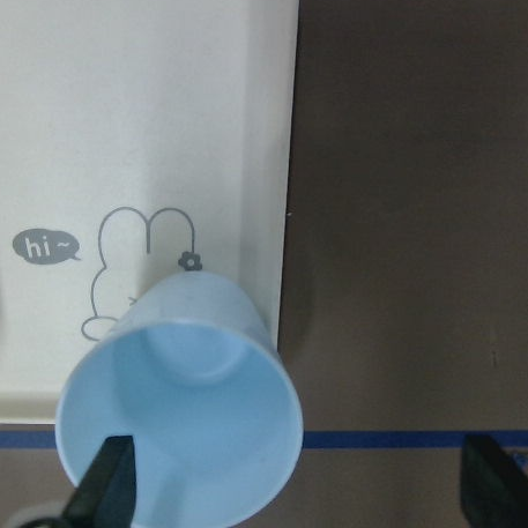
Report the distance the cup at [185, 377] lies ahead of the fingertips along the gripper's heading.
approximately 0.090 metres
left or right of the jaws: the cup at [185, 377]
left
